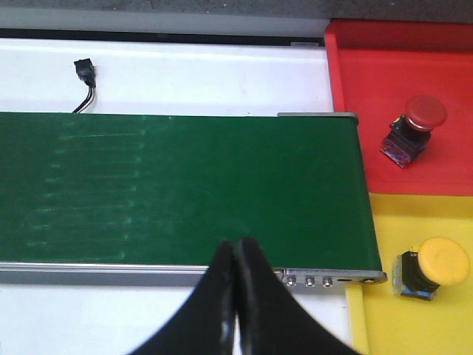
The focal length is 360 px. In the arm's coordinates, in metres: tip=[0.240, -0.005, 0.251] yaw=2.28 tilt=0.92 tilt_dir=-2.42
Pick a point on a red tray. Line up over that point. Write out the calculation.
Red tray: at (355, 89)
Going straight down, the gripper lands at: (249, 352)
Gap right in the picture ≈ 0.143 m
Gap up in the picture ≈ 0.296 m
Picture right, in the arm's axes = (cos(yaw), sin(yaw)) = (cos(2.28), sin(2.28)) = (-0.651, 0.759)
Picture up, in the arm's axes = (-sin(yaw), cos(yaw)) = (-0.759, -0.651)
Move = gap right × picture right + gap up × picture up = 0.143 × (-0.651, 0.759) + 0.296 × (-0.759, -0.651) = (-0.318, -0.084) m
New position = tip + move = (0.240, -0.005) + (-0.318, -0.084) = (-0.078, -0.089) m
Distance to move = √((-0.318)² + (-0.084)²) = 0.329 m
Lined up to begin with (within 0.02 m)? 0.329 ≥ 0.02, so no
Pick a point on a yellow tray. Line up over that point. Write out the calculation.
Yellow tray: at (384, 319)
Going straight down, the gripper lands at: (249, 352)
Gap right in the picture ≈ 0.121 m
Gap up in the picture ≈ 0.026 m
Picture right, in the arm's axes = (cos(yaw), sin(yaw)) = (cos(2.28), sin(2.28)) = (-0.651, 0.759)
Picture up, in the arm's axes = (-sin(yaw), cos(yaw)) = (-0.759, -0.651)
Move = gap right × picture right + gap up × picture up = 0.121 × (-0.651, 0.759) + 0.026 × (-0.759, -0.651) = (-0.099, 0.075) m
New position = tip + move = (0.240, -0.005) + (-0.099, 0.075) = (0.141, 0.070) m
Distance to move = √((-0.099)² + 0.075²) = 0.124 m
Lined up to begin with (within 0.02 m)? 0.124 ≥ 0.02, so no
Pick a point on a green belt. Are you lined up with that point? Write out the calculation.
Green belt: at (178, 188)
Going straight down, the gripper lands at: (249, 352)
Gap right in the picture ≈ -0.058 m
Gap up in the picture ≈ 0.121 m
Picture right, in the arm's axes = (cos(yaw), sin(yaw)) = (cos(2.28), sin(2.28)) = (-0.651, 0.759)
Picture up, in the arm's axes = (-sin(yaw), cos(yaw)) = (-0.759, -0.651)
Move = gap right × picture right + gap up × picture up = -0.058 × (-0.651, 0.759) + 0.121 × (-0.759, -0.651) = (-0.054, -0.123) m
New position = tip + move = (0.240, -0.005) + (-0.054, -0.123) = (0.186, -0.128) m
Distance to move = √((-0.054)² + (-0.123)²) = 0.134 m
Lined up (within 0.02 m)? 0.134 ≥ 0.02, so no
